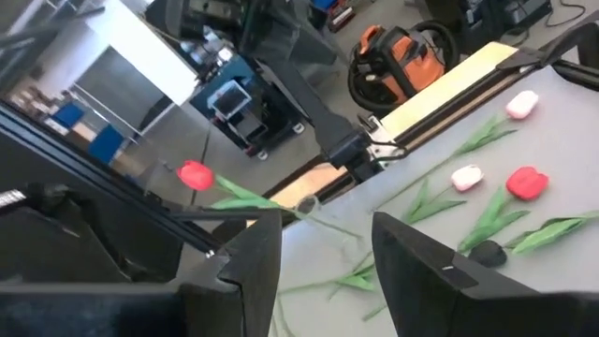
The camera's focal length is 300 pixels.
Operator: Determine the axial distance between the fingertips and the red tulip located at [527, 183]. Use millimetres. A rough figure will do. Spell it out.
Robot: two hundred eighty-one millimetres
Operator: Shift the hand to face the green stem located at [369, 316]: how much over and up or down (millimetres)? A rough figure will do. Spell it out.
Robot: ninety-two millimetres to the right, three hundred twelve millimetres down
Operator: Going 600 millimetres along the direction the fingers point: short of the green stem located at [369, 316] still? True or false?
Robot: false
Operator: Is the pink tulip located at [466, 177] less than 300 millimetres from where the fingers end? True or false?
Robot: false
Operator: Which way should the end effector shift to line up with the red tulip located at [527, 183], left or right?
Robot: right
